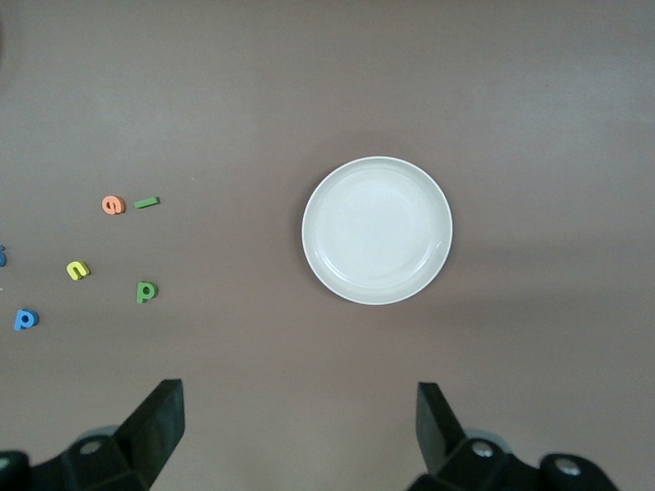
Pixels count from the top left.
**Question:** In the gripper frame, what is the left/right and up/down move toward the beige plate at (377, 230)? Use mm.
**Answer:** Right 78 mm; up 38 mm.

**Question:** The beige plate at (377, 230) — depth? Use mm.
**Answer:** Roughly 540 mm.

